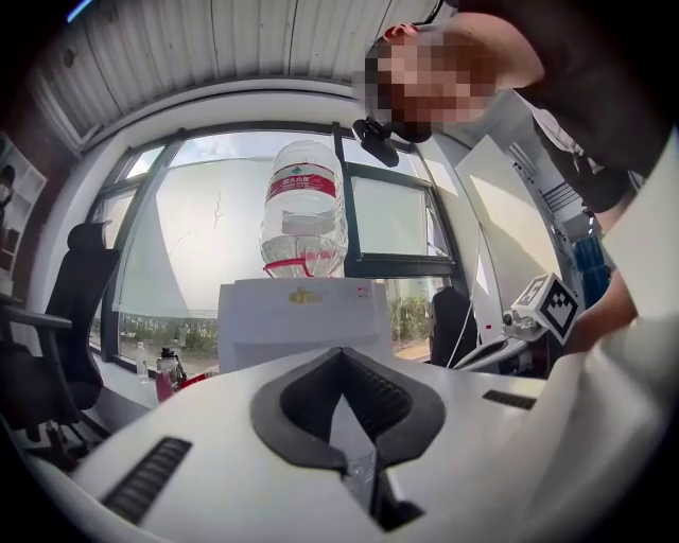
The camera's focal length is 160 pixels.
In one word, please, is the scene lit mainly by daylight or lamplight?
Daylight
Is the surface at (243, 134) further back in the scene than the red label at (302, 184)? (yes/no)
yes
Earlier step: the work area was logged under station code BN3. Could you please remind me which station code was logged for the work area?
Station code BN3.
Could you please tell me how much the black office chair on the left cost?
I can't tell the chair's price from a photo.
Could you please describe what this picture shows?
A fisheye view from a gripper shows a white water dispenser topped with a large clear bottle in front of windows, with office chairs nearby and a person with a blurred face leaning in at the right.
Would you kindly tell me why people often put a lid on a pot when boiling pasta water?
A lid traps heat, so the water comes to a boil faster.
